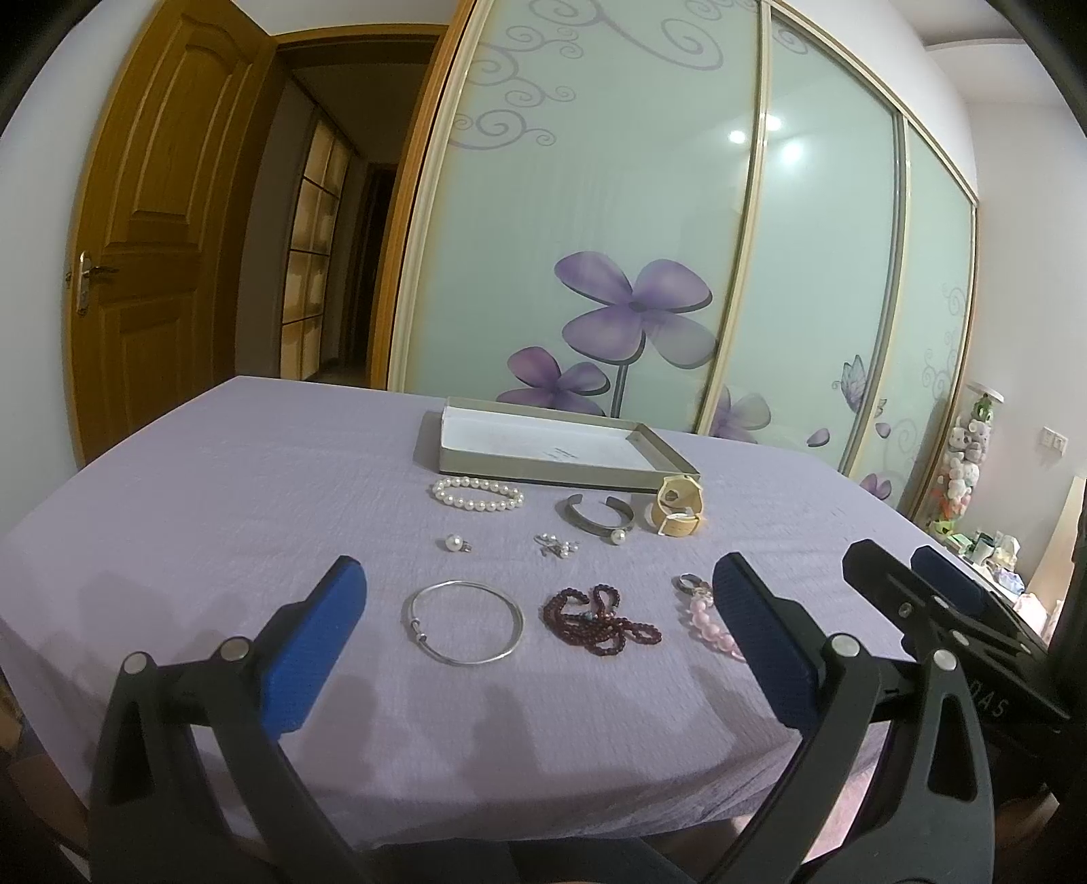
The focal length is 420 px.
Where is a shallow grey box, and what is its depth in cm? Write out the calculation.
Location: (492, 440)
Edges: (440, 434), (683, 458)
Span in pixels = sqrt((683 - 440)^2 + (458 - 434)^2) = 244 px
Real span: about 31.0 cm
Depth = focal length * real span / span in pixels = 420 * 31.0 / 244 = 53.4 cm
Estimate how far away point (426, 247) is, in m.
0.844
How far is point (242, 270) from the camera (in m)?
1.451
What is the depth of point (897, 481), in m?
1.436
